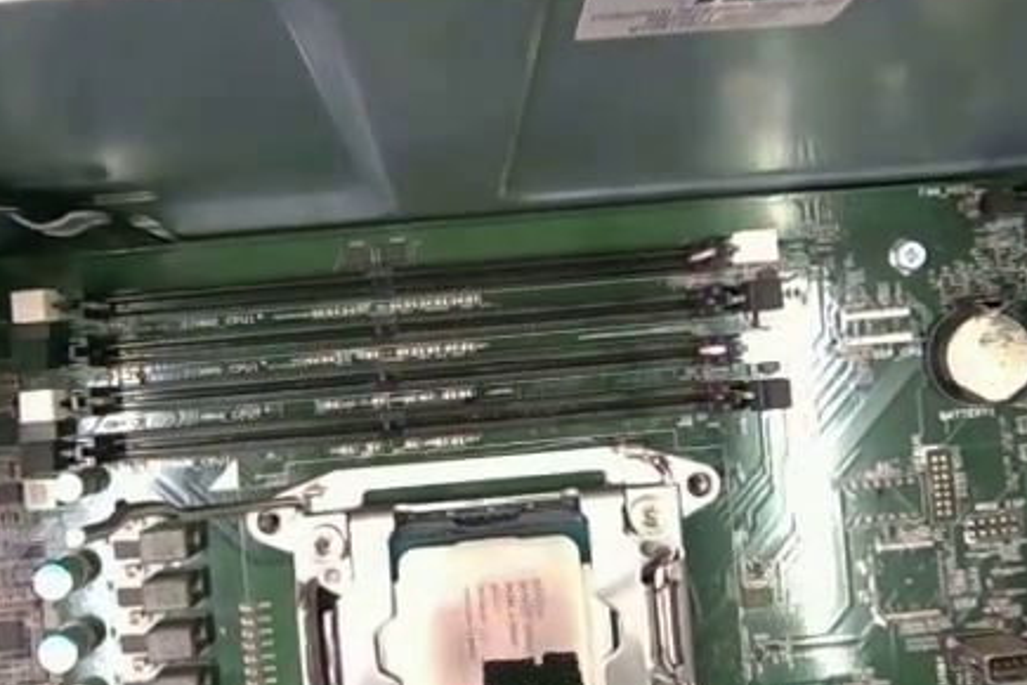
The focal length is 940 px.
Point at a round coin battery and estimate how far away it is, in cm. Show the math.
Location: (978, 355)
Endpoints: (943, 317), (1020, 393)
Size in the image = √((1020 - 943)² + (393 - 317)²) = 108 px
Real size ≈ 2.3 cm
Depth = focal length · real size / size in the image = 940 · 2.3 / 108 = 20.0 cm
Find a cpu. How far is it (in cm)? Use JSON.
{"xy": [466, 610], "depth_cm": 19.6}
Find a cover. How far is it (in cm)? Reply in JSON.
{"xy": [485, 518], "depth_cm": 20.0}
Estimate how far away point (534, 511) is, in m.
0.200
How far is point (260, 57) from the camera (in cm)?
11.0
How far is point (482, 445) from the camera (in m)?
0.205
